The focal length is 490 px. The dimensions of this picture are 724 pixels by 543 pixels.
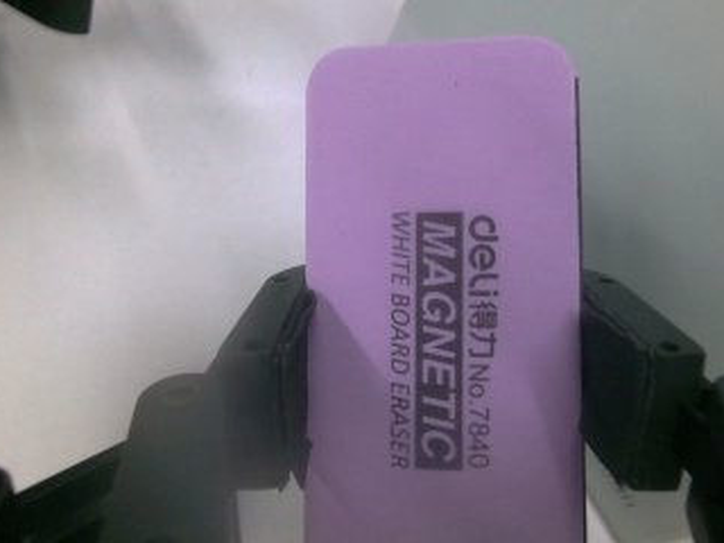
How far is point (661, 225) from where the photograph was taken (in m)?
0.123

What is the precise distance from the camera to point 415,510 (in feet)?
0.248

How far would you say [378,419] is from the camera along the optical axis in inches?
3.09

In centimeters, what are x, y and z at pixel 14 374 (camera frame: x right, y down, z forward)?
(-12.7, 3.8, 18.6)

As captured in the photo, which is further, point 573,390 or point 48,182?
point 48,182

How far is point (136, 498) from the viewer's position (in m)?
0.050

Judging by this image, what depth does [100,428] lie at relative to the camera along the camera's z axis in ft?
0.573

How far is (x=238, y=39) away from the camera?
0.282 meters

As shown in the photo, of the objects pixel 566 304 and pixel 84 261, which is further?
pixel 84 261

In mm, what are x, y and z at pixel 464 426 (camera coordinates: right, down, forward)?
(16, 24, 75)

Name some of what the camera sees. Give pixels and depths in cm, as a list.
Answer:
- eraser (446, 295): 7.8 cm

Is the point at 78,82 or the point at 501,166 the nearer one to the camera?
the point at 501,166

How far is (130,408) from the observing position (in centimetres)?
17.8

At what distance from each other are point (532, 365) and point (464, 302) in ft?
0.047

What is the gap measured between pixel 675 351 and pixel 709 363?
0.234 feet

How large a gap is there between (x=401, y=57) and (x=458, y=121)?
0.050 ft

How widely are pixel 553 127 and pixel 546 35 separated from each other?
87mm

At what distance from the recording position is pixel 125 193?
228mm
